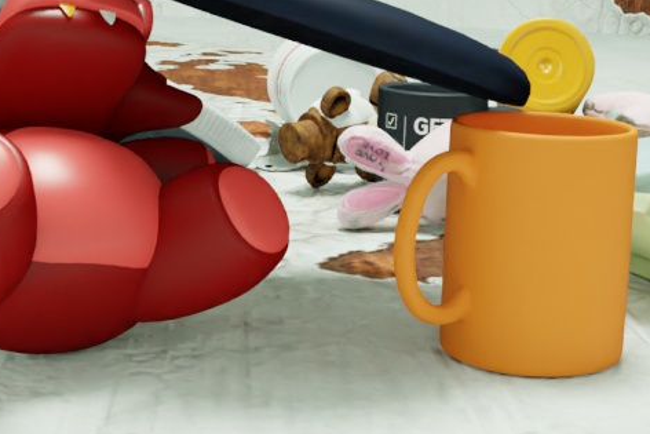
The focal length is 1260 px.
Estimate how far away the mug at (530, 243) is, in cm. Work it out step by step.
Edges: (515, 111), (515, 375)
Real span ~ 10.8 cm
Apparent span = 375 - 111 = 264 px
Distance from the camera = focal length * real span / apparent span = 1260 * 10.8 / 264 = 51.5 cm
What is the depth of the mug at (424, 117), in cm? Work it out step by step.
Edges: (483, 100), (429, 222)
Real span ~ 8.6 cm
Apparent span = sqrt((483 - 429)**2 + (222 - 100)**2) = 133 px
Distance from the camera = focal length * real span / apparent span = 1260 * 8.6 / 133 = 81.5 cm
